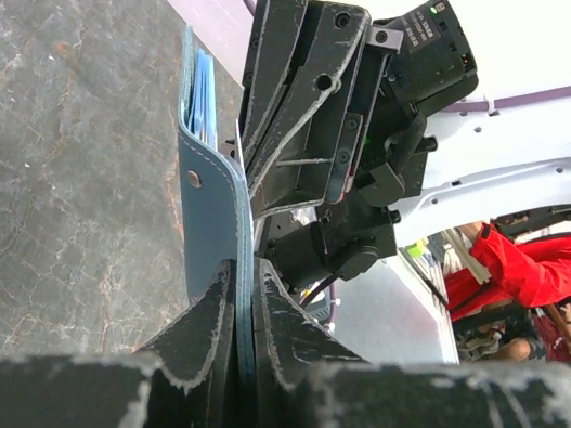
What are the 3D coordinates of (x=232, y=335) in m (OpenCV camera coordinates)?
(-0.010, 0.024, 0.091)

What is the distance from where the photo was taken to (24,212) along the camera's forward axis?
0.307 metres

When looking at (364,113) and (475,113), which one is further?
(475,113)

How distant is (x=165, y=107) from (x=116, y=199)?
6.30 inches

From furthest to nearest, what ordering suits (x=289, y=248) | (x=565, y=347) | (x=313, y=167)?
(x=565, y=347) → (x=289, y=248) → (x=313, y=167)

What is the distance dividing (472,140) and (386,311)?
0.444m

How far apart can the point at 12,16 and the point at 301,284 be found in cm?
37.4

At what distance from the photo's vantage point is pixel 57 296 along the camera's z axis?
30.1 centimetres

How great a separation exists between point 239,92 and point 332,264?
0.329 metres

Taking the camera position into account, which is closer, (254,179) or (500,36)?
(254,179)

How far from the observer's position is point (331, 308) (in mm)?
596

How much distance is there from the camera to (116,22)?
0.500 m

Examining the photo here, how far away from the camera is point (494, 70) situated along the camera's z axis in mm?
685

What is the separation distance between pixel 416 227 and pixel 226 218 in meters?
0.340

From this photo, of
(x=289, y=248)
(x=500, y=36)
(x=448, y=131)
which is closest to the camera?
(x=448, y=131)

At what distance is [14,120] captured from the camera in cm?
33.3

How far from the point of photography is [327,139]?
251 mm

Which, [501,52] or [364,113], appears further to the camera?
[501,52]

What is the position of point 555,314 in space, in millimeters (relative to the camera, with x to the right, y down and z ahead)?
(1863, 699, 3378)

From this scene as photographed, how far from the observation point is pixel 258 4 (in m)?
0.243

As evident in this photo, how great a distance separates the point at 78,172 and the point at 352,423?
37.4cm

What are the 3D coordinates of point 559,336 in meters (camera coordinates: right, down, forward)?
(1.981, 0.889, 3.537)

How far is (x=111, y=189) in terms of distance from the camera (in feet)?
1.260
